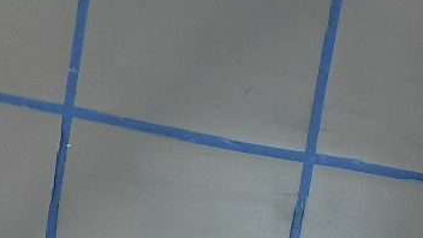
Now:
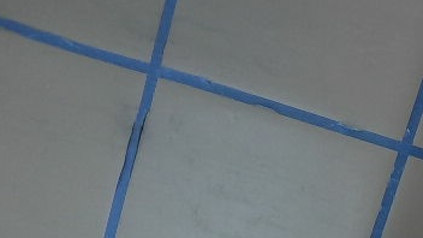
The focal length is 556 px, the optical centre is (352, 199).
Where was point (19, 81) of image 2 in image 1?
[184, 182]
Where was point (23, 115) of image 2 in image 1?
[190, 214]
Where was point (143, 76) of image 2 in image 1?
[300, 164]
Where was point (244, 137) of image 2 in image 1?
[400, 211]
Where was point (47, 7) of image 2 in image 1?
[205, 112]
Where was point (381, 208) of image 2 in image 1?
out of view
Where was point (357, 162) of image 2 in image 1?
out of view
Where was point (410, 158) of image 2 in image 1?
out of view
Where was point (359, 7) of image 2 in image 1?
out of view
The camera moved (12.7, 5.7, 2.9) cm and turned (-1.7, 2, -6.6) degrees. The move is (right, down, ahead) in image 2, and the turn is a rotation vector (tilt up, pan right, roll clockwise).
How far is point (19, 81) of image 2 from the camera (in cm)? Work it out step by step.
Same point in image 1: (184, 182)
Lens distortion: small
With the camera's turn undone = (184, 182) rotated by (1.7, -2, 6.6) degrees = (166, 145)
Disparity in x = 166 - 19 = 147 px
Pixels from centre = 166 - 352 = -186 px
Depth = (focal length * move right - pixels from centre * move ahead) / disparity = (556 * 12.7 - (-186) * 2.9) / 147 = (7061.2 - (-539.4)) / 147 = 7600.6 / 147 = 51.7 cm
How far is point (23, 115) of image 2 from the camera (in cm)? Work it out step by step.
Same point in image 1: (190, 214)
Lens distortion: small
With the camera's turn undone = (190, 214) rotated by (1.7, -2, 6.6) degrees = (169, 178)
Disparity in x = 169 - 23 = 146 px
Pixels from centre = 169 - 352 = -183 px
Depth = (focal length * move right - pixels from centre * move ahead) / disparity = (556 * 12.7 - (-183) * 2.9) / 146 = (7061.2 - (-530.7)) / 146 = 7591.9 / 146 = 52.0 cm
